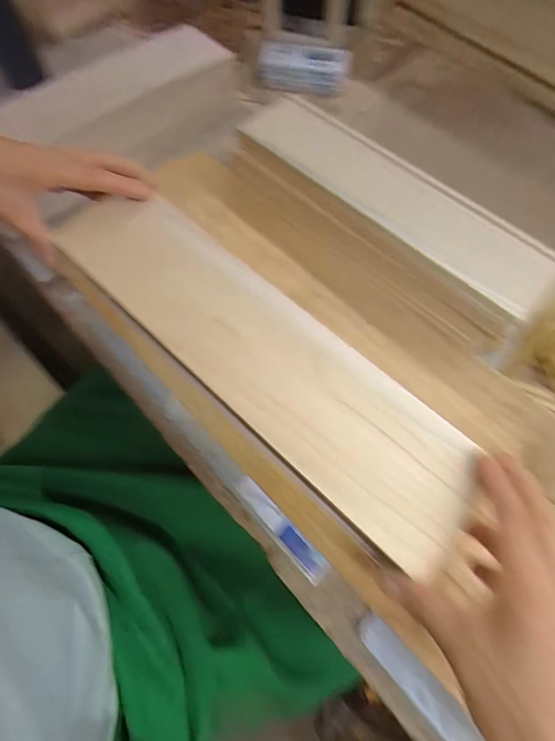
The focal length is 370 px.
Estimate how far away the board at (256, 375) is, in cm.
28.2
